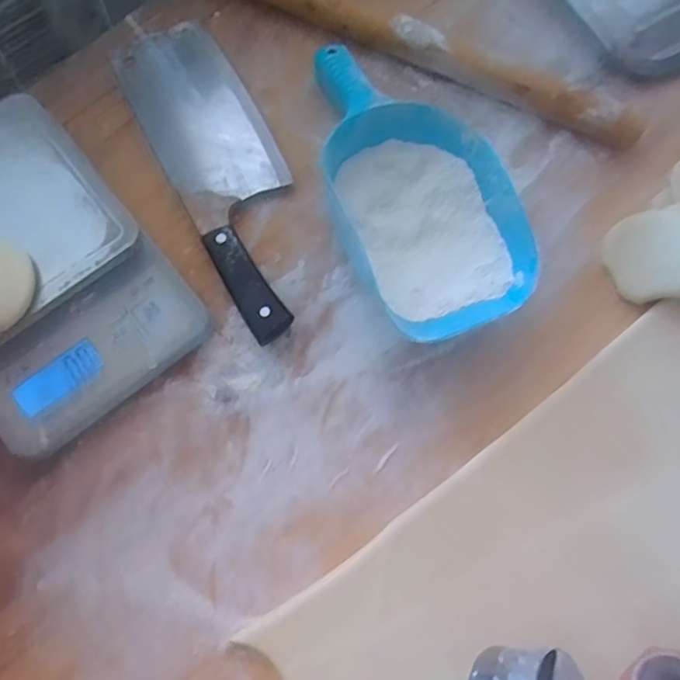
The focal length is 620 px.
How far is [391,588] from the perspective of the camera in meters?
0.417

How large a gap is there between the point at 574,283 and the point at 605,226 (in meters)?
0.058

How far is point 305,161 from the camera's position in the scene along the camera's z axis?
501 mm

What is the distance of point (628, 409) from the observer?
1.546 feet

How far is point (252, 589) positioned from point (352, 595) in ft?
0.219

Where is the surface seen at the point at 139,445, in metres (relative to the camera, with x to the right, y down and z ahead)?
(-0.141, 0.075, 0.436)

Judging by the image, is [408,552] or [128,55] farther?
[128,55]

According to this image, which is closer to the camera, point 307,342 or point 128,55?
point 307,342

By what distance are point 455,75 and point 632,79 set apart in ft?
0.480

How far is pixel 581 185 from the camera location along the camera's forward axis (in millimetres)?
502

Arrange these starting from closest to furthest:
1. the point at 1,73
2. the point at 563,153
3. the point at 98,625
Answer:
1. the point at 98,625
2. the point at 563,153
3. the point at 1,73

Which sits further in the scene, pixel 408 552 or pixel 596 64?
pixel 596 64

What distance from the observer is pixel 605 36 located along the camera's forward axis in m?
0.520

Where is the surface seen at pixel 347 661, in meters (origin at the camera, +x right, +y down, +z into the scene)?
(0.005, 0.206, 0.397)

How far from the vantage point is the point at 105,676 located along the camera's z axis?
392 mm

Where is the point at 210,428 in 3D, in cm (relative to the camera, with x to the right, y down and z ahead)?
(-9.2, 6.3, 44.0)

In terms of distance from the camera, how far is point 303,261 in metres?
0.475

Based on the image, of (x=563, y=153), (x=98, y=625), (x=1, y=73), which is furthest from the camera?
(x=1, y=73)

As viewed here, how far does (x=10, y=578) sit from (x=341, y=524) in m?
0.221

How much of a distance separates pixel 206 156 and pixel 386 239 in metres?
0.161

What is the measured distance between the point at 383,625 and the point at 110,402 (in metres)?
0.238

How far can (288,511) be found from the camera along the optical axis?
428 mm

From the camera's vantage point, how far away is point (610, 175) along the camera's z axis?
0.503m
